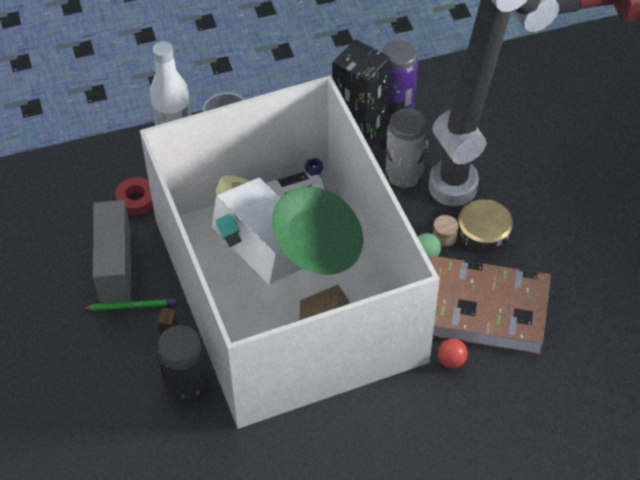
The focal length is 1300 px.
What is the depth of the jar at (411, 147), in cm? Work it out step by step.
Actual size ≈ 6.0 cm
Edges: (387, 146), (425, 149)
Size in pixels = √((425 - 387)² + (149 - 146)²) = 38 px
Depth = focal length × actual size / size in pixels = 1300 × 6.0 / 38 = 205.3 cm
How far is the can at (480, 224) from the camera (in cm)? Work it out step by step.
Actual size ≈ 8.4 cm
Edges: (458, 220), (511, 231)
Size in pixels = √((511 - 458)² + (231 - 220)²) = 54 px
Depth = focal length × actual size / size in pixels = 1300 × 8.4 / 54 = 202.2 cm
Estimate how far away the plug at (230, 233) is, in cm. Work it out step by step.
Actual size ≈ 4.4 cm
Edges: (222, 216), (235, 243)
Size in pixels = √((235 - 222)² + (243 - 216)²) = 30 px
Depth = focal length × actual size / size in pixels = 1300 × 4.4 / 30 = 190.7 cm
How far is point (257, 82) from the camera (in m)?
3.20
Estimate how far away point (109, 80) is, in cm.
320.8
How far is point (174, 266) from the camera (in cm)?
202.8
